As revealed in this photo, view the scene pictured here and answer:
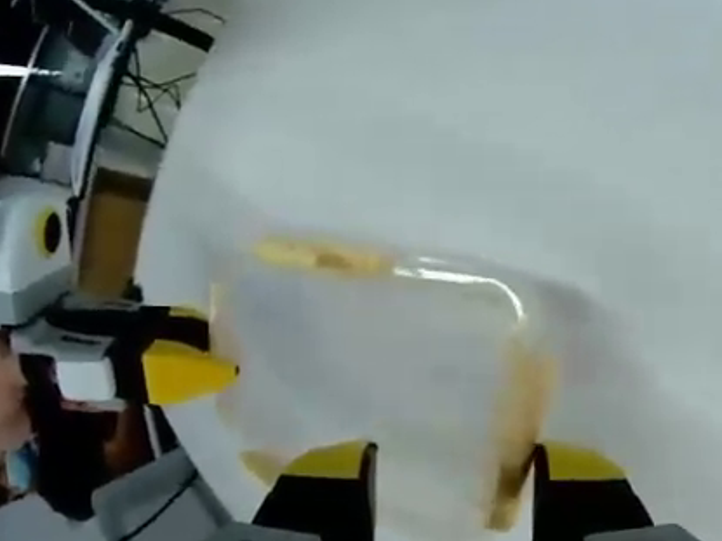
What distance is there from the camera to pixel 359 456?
0.324 feet

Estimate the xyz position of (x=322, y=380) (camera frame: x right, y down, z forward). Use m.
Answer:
(-0.028, 0.072, 0.240)

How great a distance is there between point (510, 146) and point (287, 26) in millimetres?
297

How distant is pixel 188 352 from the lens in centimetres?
17.5

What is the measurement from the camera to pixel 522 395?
0.514 feet

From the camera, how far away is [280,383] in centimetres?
26.9

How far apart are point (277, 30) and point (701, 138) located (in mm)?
399

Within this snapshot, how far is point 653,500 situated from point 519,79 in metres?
0.233

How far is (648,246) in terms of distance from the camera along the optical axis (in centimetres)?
12.6

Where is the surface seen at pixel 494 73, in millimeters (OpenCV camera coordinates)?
(70, -114, 179)

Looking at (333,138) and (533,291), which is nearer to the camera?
(533,291)

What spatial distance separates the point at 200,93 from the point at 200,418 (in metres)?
0.416

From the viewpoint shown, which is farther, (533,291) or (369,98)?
(369,98)

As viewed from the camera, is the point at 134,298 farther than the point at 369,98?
Yes

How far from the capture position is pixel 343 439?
8.92 inches

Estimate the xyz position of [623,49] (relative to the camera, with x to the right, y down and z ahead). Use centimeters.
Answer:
(12.9, -12.2, 13.2)

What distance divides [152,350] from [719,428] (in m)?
0.274

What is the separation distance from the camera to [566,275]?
0.490ft

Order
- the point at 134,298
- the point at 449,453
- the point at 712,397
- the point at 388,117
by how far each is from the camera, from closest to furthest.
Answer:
the point at 712,397
the point at 449,453
the point at 388,117
the point at 134,298

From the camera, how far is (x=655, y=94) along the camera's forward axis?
0.123 metres

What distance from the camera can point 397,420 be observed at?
0.201 m

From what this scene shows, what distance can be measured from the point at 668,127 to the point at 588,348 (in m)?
0.116

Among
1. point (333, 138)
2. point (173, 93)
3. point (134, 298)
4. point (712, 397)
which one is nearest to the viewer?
point (712, 397)
